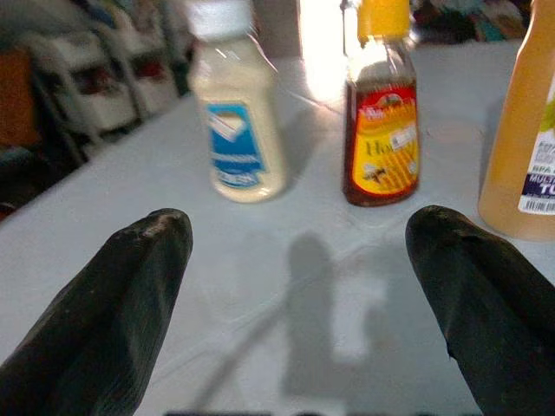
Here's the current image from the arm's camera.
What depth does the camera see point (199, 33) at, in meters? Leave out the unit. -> 0.219
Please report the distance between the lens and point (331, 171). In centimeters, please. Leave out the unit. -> 31.7
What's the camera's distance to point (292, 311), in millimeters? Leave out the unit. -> 193
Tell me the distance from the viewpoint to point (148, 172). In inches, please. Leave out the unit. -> 14.5
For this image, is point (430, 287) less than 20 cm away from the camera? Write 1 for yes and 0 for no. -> 1
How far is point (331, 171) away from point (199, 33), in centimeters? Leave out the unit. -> 15.6
